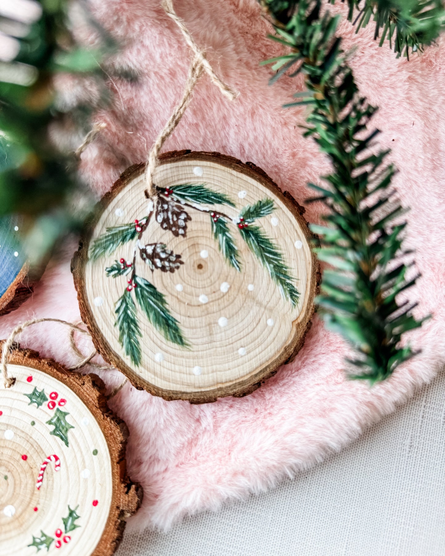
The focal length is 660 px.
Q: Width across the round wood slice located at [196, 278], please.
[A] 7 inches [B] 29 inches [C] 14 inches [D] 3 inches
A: [D] 3 inches
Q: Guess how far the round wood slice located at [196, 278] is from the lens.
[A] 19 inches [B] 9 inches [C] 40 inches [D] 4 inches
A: [B] 9 inches
